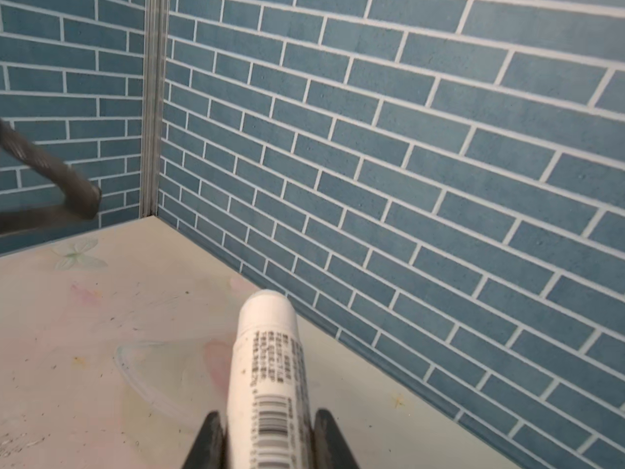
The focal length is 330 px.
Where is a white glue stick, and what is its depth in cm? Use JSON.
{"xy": [271, 463], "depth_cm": 7.4}
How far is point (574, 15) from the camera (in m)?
0.348
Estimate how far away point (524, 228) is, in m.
0.417
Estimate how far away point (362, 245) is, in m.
0.556
